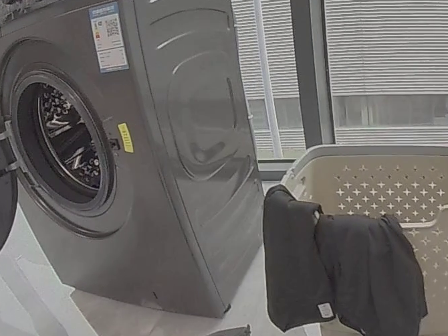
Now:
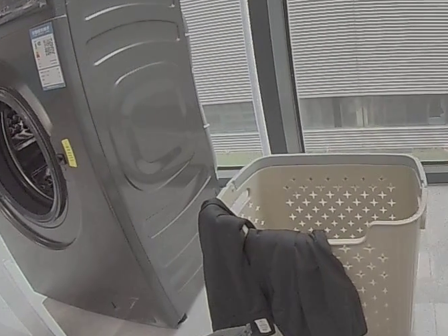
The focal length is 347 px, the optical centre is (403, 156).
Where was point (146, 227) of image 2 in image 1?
[198, 216]
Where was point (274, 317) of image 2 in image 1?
[338, 301]
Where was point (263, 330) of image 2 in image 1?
[324, 315]
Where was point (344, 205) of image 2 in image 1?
[394, 194]
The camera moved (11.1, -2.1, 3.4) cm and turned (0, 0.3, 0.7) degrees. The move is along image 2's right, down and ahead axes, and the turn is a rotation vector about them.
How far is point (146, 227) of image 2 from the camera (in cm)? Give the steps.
Match in image 1: (198, 216)
Lens distortion: too large to triangulate
Estimated depth ≈ 61.9 cm
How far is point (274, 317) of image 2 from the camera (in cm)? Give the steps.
Match in image 1: (338, 301)
Lens distortion: too large to triangulate
Estimated depth ≈ 55.0 cm
